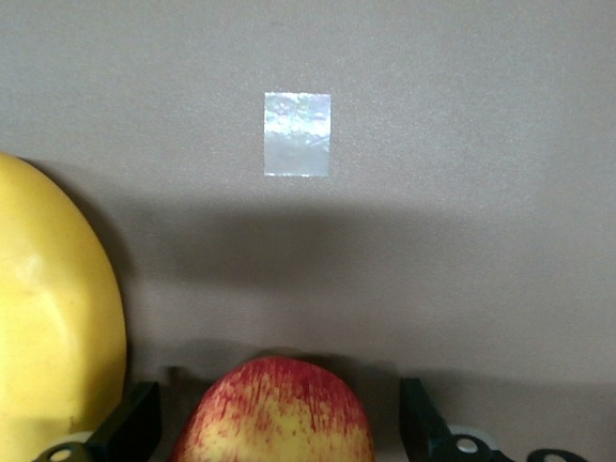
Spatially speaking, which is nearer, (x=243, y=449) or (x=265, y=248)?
(x=243, y=449)

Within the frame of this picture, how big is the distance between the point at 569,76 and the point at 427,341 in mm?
110

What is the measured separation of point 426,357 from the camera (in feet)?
0.523

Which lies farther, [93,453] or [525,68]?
[525,68]

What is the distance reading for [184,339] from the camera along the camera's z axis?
0.518 ft

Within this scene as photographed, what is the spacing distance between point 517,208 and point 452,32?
67 millimetres

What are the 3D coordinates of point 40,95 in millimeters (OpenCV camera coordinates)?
(-96, -48, 147)

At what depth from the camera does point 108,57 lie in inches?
5.72

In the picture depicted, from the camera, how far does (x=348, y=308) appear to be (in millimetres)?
157

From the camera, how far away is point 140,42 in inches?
5.70

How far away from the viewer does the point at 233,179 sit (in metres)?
0.151

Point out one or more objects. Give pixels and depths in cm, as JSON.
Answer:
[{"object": "banana", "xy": [41, 314], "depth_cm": 12.4}, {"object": "apple", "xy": [271, 425], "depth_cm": 11.3}]

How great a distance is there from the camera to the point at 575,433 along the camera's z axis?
0.164m

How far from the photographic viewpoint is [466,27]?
0.145 meters

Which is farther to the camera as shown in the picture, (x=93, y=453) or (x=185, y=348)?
(x=185, y=348)

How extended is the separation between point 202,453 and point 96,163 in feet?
0.345

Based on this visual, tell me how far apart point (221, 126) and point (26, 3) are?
0.079m

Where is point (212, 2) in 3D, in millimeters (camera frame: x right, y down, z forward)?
(-33, -79, 143)
